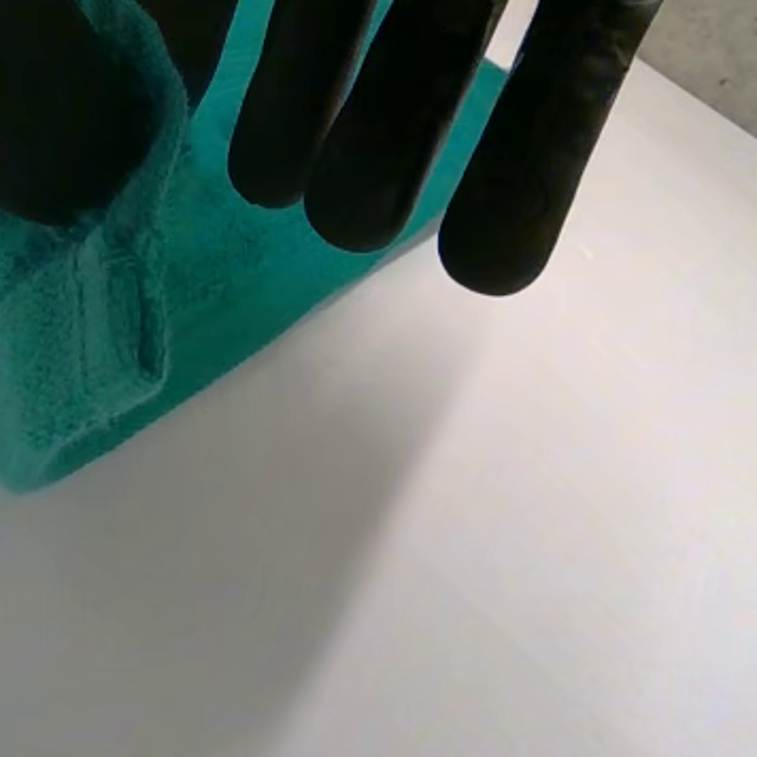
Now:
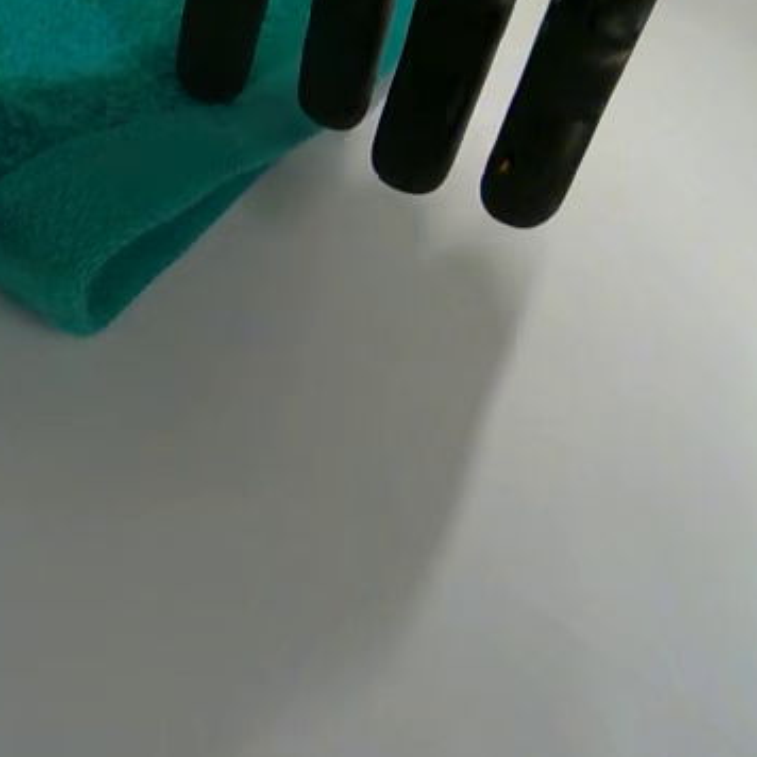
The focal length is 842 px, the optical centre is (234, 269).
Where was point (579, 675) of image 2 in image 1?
out of view
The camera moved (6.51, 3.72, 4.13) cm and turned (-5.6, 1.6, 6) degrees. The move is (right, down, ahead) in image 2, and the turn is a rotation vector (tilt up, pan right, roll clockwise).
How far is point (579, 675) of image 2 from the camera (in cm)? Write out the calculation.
In image 1: out of view, so can't triangulate
Estimated depth ≈ 11.7 cm
